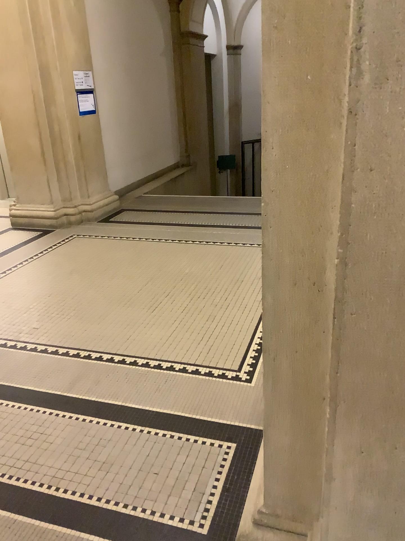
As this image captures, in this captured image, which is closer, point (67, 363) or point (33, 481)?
point (33, 481)

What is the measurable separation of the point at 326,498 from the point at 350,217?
0.75m

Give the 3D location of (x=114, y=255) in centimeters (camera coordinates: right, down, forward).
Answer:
(-89, -9, 458)

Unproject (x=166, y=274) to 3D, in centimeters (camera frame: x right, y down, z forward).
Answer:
(-31, 9, 404)

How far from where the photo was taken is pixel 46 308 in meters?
3.53

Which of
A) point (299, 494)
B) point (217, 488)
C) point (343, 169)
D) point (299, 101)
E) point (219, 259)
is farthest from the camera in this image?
point (219, 259)

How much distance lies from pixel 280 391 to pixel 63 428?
1.39 meters

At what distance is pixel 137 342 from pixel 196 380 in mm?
596

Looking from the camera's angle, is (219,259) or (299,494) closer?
(299,494)

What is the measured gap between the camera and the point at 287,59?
0.98 metres

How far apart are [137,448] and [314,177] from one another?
158cm

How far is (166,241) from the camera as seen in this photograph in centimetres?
494

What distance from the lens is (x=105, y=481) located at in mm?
1907

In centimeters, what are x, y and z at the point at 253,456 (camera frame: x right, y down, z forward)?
(23, 85, 199)

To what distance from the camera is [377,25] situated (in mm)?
752

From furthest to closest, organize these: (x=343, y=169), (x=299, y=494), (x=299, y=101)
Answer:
1. (x=299, y=494)
2. (x=299, y=101)
3. (x=343, y=169)

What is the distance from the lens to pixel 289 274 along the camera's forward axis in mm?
1153

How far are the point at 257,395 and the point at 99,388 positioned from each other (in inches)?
34.8

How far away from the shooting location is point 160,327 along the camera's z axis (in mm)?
3145

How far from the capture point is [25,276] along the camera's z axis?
4.20m

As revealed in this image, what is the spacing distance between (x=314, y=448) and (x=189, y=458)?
86 centimetres

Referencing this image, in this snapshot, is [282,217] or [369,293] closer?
[369,293]

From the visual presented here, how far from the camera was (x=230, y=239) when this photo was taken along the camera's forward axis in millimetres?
4879
